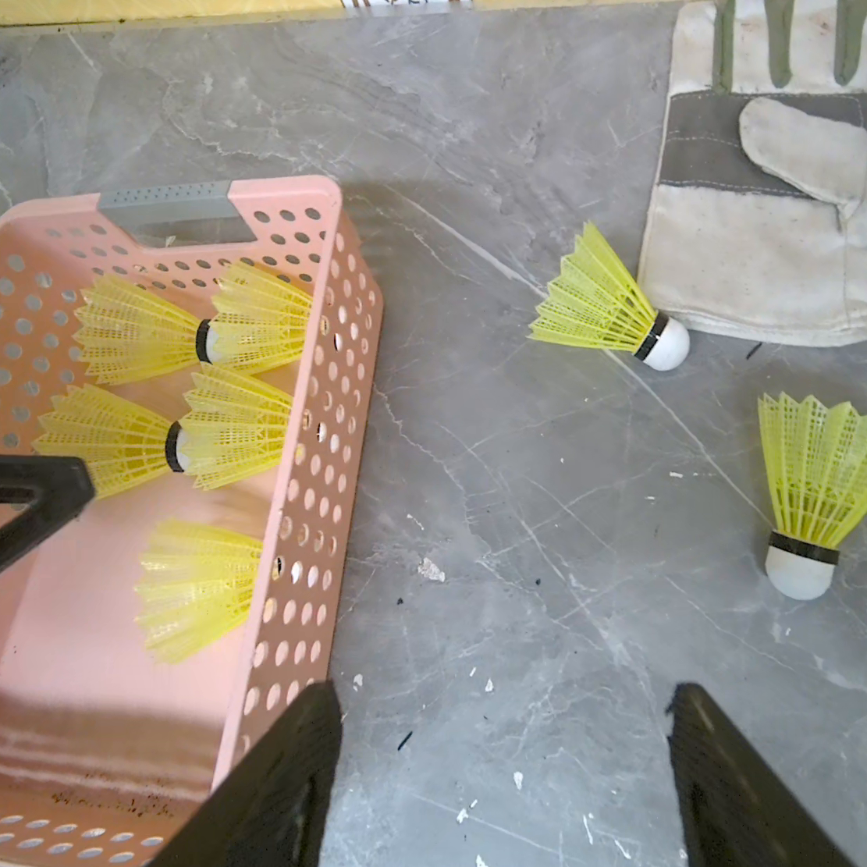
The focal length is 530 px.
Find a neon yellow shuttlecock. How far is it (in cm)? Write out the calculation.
Position in the image: (597, 309)
Opposite edges: (556, 278), (689, 344)
Size in the image = sqrt((689 - 556)^2 + (344 - 278)^2) = 148 px
True size ≈ 7.7 cm
Depth = focal length * true size / size in the image = 530 * 7.7 / 148 = 27.6 cm
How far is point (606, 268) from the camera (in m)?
0.265
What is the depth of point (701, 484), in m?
0.266
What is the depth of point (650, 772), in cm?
22.6
